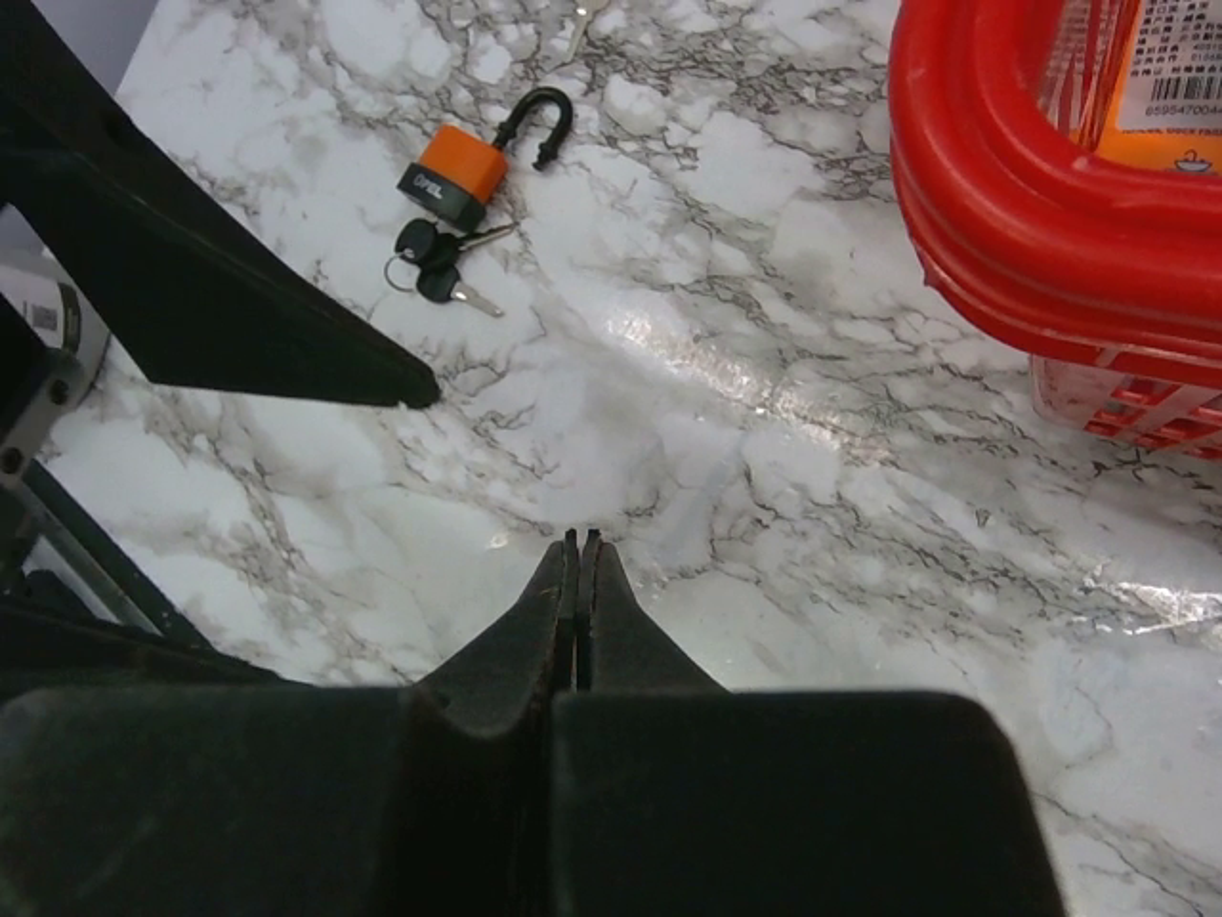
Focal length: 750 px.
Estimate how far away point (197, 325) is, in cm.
16.8
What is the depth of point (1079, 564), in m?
0.27
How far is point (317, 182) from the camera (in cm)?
43.4
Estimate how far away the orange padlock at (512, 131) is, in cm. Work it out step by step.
Real span ~ 8.8 cm
Endpoints: (426, 207), (560, 90)
Apparent span = sqrt((560 - 426)**2 + (207 - 90)**2) = 178 px
Distance from the camera = focal length * real span / apparent span = 750 * 8.8 / 178 = 37.1 cm
